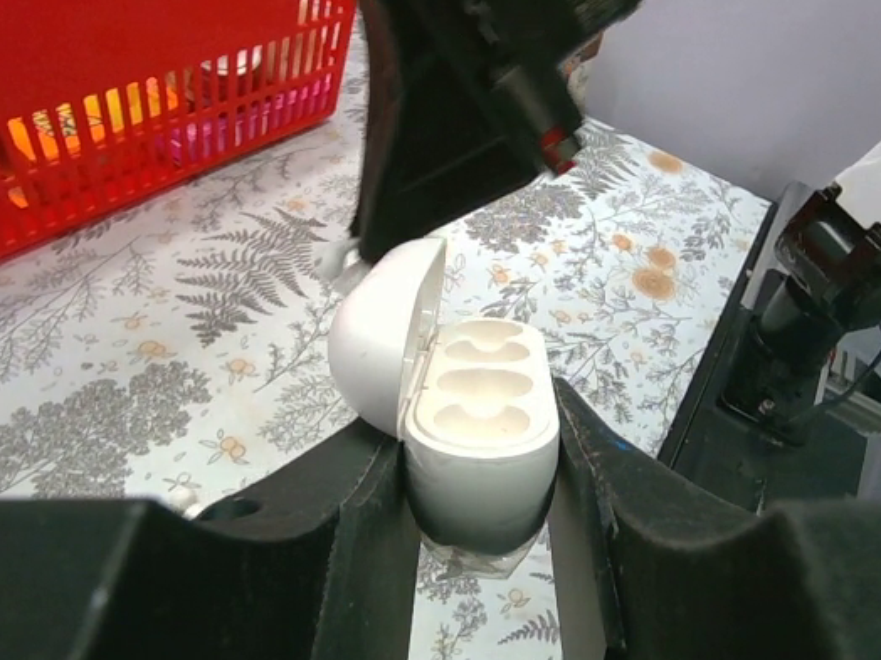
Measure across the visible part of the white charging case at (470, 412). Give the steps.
True size ≈ 4.8 cm
Opposite edges: (380, 262), (537, 525)
Size in pixels = √((537 - 380)² + (525 - 262)²) = 306 px
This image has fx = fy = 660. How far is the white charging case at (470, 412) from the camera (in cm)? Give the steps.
Distance = focal length × true size / size in pixels = 660 × 4.8 / 306 = 10.4 cm
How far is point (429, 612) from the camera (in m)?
0.356
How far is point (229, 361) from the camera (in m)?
0.442
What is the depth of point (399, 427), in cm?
10.3
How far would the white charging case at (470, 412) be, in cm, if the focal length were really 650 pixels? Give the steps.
Distance = focal length × true size / size in pixels = 650 × 4.8 / 306 = 10.2 cm
